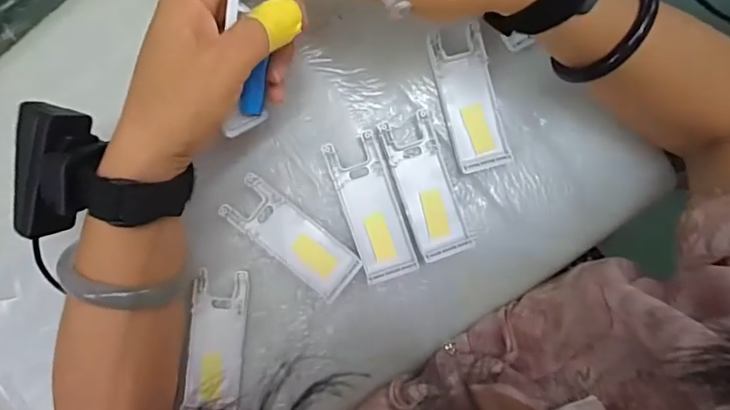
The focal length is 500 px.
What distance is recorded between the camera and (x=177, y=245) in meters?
0.302

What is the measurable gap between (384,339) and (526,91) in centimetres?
21.2

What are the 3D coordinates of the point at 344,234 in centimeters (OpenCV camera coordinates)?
(-1.5, 2.1, 36.4)

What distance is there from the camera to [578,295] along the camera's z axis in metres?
0.325

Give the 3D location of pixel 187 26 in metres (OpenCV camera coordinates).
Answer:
(-0.086, -0.086, 0.240)

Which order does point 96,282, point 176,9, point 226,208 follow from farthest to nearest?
point 226,208 > point 96,282 > point 176,9

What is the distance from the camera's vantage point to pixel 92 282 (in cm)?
28.1

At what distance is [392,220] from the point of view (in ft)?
1.187

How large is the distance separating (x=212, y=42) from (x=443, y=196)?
0.193 meters

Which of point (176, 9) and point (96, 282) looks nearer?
point (176, 9)

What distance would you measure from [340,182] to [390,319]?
4.22 inches

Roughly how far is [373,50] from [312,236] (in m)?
0.148

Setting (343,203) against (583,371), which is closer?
(583,371)

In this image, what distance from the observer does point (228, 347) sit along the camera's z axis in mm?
368

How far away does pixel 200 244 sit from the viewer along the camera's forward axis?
1.210ft

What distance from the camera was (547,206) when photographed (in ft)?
1.216

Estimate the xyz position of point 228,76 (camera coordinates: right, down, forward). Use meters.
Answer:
(-0.069, -0.065, 0.250)

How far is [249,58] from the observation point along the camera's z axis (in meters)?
0.249

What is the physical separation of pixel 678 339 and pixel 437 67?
0.231 meters

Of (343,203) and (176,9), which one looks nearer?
(176,9)

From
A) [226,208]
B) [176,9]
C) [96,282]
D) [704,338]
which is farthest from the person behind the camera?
[226,208]

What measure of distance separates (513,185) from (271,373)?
0.227m

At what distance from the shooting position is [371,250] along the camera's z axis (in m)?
0.362
